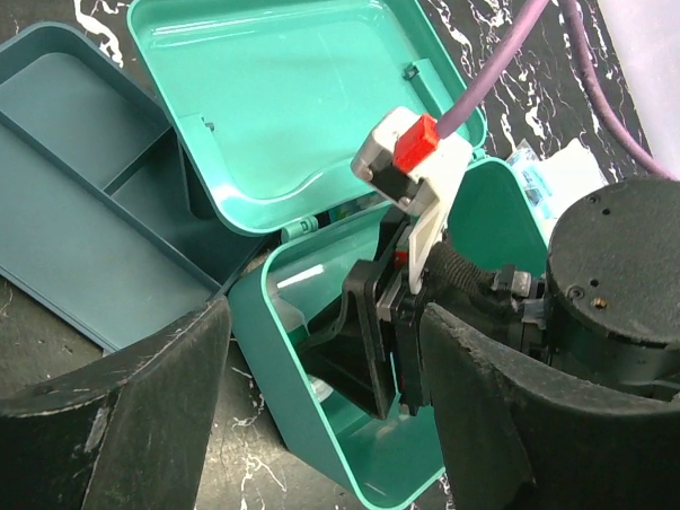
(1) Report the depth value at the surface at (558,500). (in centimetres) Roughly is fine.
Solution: 6 centimetres
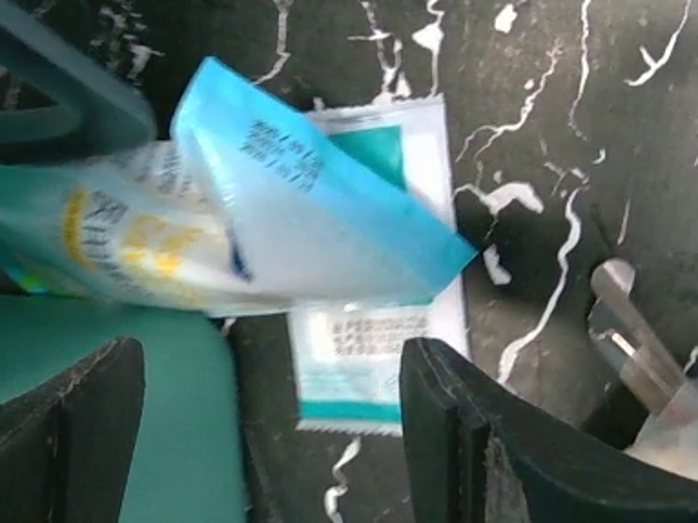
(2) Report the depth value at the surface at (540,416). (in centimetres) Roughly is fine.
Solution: 10 centimetres
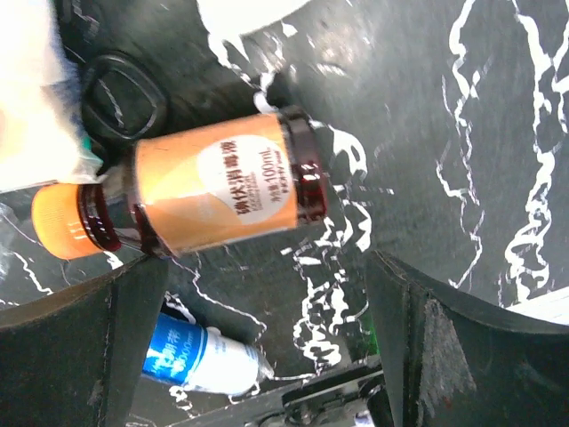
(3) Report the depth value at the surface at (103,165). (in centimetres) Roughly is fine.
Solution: 14 centimetres
